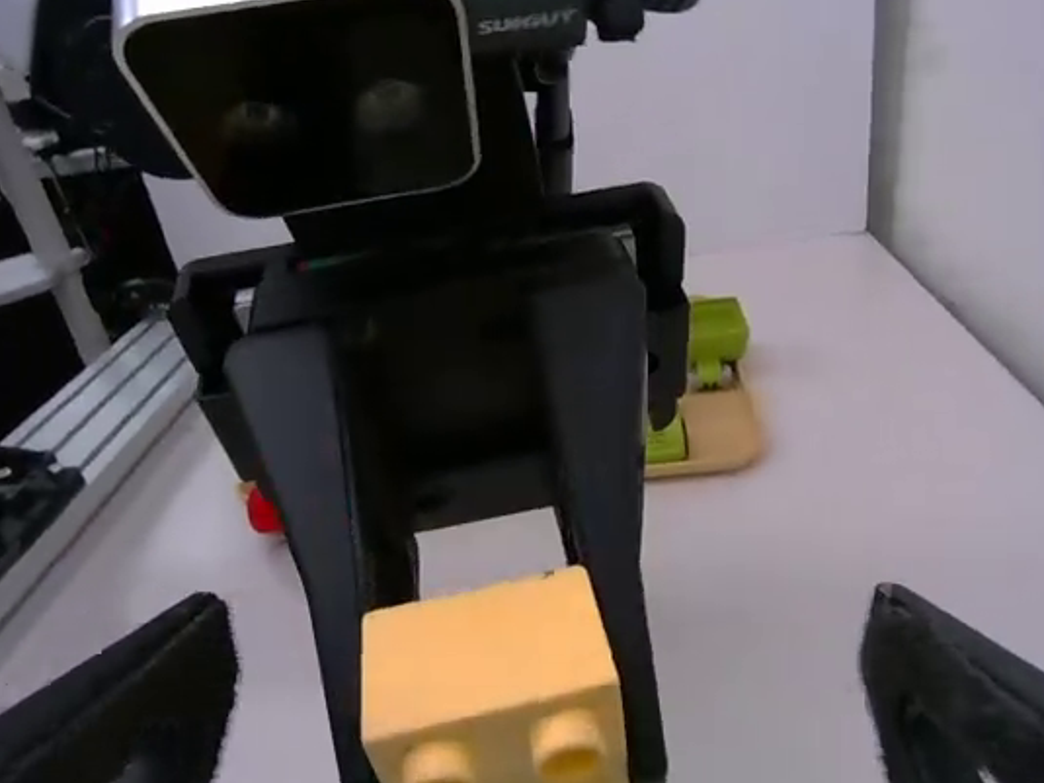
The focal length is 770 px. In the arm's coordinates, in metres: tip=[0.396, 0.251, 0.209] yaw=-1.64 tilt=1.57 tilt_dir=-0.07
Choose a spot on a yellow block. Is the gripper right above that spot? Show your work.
Yellow block: at (494, 682)
Spot straight below the gripper: (549, 650)
Gap right in the picture ≈ -0.008 m
Gap up in the picture ≈ -0.005 m
Picture right, in the arm's axes = (cos(yaw), sin(yaw)) = (cos(-1.64), sin(-1.64)) = (-0.069, -0.998)
Picture up, in the arm's axes = (-sin(yaw), cos(yaw)) = (0.998, -0.069)
Move = gap right · picture right + gap up · picture up = -0.008 · (-0.069, -0.998) + (-0.005) · (0.998, -0.069) = (-0.004, 0.008) m
Goal = tip + move = (0.396, 0.251) + (-0.004, 0.008) = (0.392, 0.259) m
Distance to move = √((-0.004)² + 0.008²) = 0.009 m
Lined up (within 0.02 m)? 0.009 < 0.02, so yes
